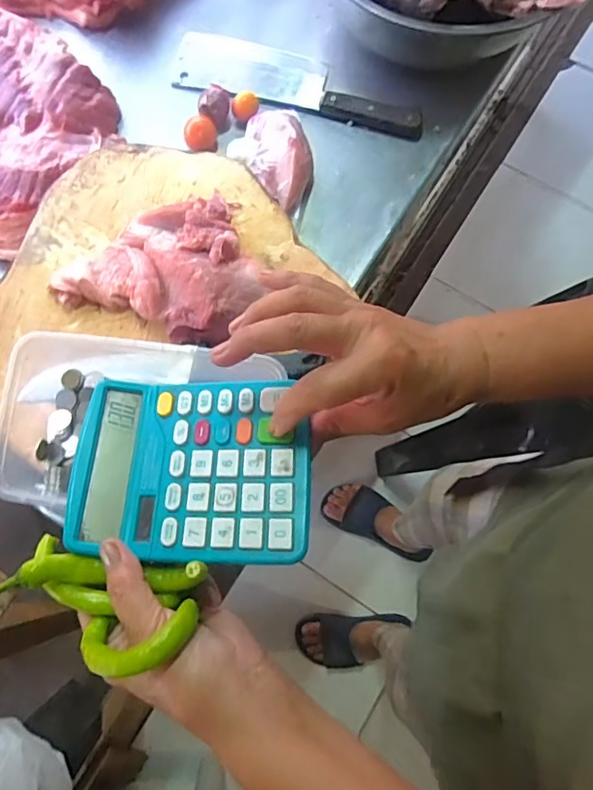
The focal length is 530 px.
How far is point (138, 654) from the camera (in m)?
0.28
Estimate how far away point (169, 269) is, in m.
0.54
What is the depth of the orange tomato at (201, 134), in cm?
73.7
